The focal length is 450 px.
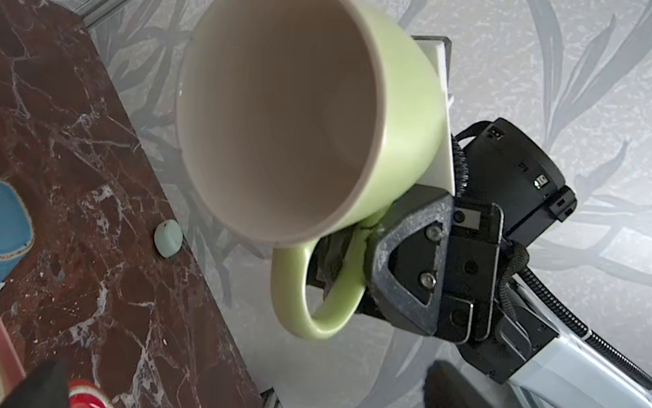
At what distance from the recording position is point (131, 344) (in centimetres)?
49.6

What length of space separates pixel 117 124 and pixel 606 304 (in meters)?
0.808

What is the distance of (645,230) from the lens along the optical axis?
78.1cm

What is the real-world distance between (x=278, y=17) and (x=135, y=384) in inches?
17.59

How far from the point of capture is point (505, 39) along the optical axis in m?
0.765

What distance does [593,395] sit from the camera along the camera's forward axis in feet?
1.375

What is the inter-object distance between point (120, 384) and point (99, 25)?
0.639 meters

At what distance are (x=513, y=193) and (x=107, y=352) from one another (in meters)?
0.399

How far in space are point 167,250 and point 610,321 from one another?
677 mm

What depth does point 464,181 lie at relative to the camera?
0.312 metres

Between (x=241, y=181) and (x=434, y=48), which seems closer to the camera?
(x=241, y=181)

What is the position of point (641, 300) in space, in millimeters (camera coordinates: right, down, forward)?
(459, 123, 792)

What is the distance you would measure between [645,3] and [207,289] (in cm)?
80.4

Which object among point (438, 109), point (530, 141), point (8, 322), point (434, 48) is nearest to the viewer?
point (438, 109)

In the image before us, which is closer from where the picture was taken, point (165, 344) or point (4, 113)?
point (4, 113)

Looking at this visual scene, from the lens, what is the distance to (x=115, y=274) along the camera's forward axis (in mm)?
518

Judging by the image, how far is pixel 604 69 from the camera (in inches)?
29.95

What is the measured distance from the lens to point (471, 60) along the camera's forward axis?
0.771 metres

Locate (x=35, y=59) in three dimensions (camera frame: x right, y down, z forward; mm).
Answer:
(-394, -181, 533)

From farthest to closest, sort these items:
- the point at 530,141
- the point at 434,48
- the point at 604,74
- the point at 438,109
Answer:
1. the point at 604,74
2. the point at 530,141
3. the point at 434,48
4. the point at 438,109

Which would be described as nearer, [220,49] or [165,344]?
[220,49]

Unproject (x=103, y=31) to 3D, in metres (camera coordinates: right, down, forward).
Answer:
(-0.437, -0.314, 0.787)

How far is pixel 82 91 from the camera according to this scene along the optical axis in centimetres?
62.1
